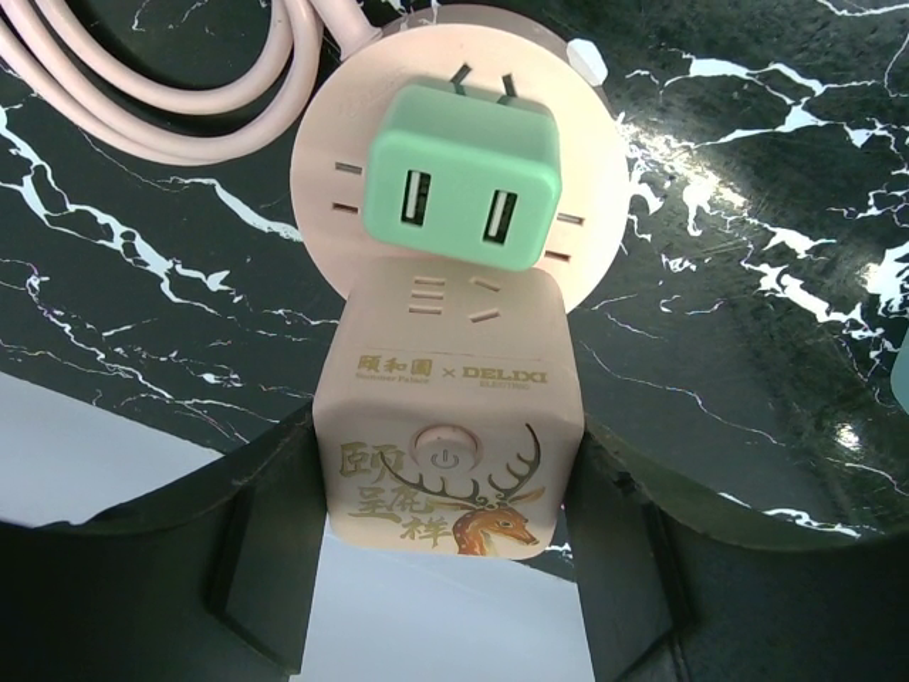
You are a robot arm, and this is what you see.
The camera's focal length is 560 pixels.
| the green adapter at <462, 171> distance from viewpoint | 4 inches |
